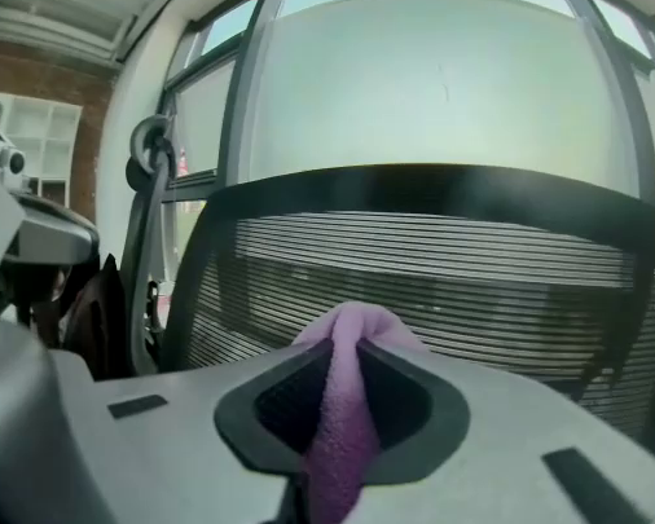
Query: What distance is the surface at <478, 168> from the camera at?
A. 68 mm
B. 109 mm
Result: B
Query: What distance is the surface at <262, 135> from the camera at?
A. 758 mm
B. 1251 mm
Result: A
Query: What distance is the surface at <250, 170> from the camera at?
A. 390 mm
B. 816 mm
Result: B
